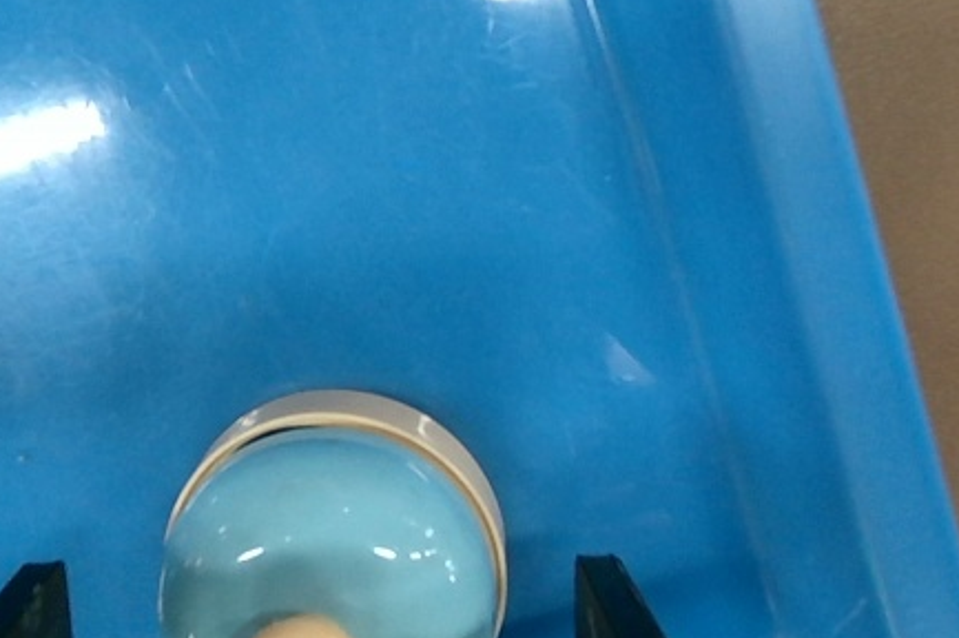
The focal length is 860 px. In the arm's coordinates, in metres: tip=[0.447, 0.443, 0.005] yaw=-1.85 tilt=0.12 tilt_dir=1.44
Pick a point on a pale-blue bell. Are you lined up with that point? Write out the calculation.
Pale-blue bell: pixel (331, 581)
Spot straight below the gripper: (322, 574)
Gap right in the picture ≈ 0.006 m
Gap up in the picture ≈ 0.012 m
Picture right, in the arm's axes = (cos(yaw), sin(yaw)) = (cos(-1.85), sin(-1.85)) = (-0.276, -0.961)
Picture up, in the arm's axes = (-sin(yaw), cos(yaw)) = (0.961, -0.276)
Move = gap right × picture right + gap up × picture up = 0.006 × (-0.276, -0.961) + 0.012 × (0.961, -0.276) = (0.010, -0.009) m
New position = tip + move = (0.447, 0.443) + (0.010, -0.009) = (0.457, 0.434) m
Length of the move = √(0.010² + (-0.009)²) = 0.013 m
Lined up (within 0.02 m)? 0.013 < 0.02, so yes
